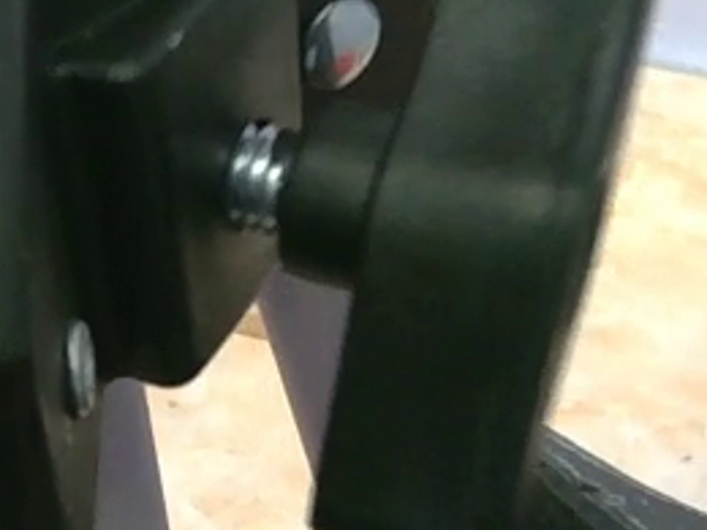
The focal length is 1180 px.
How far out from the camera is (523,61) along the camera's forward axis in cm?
8.1

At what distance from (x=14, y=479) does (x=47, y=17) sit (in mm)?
32

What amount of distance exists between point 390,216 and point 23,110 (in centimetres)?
2.6

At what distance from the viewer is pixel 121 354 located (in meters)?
0.090

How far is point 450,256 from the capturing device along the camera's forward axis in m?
0.081

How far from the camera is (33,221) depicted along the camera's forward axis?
75mm

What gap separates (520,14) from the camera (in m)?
0.082

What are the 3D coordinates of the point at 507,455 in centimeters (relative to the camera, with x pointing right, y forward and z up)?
(1.0, 8.3, -1.3)

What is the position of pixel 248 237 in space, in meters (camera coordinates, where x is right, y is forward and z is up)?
(-0.009, 0.094, 0.002)

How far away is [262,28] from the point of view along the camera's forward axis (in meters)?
0.093

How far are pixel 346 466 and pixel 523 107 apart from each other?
0.093 feet

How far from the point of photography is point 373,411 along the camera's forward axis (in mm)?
85

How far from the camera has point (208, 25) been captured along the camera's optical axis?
85mm

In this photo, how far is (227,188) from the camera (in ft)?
0.294

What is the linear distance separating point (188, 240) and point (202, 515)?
345 mm

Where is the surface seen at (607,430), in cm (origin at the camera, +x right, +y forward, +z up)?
(8.9, 44.8, -6.0)

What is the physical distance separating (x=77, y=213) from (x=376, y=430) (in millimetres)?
26
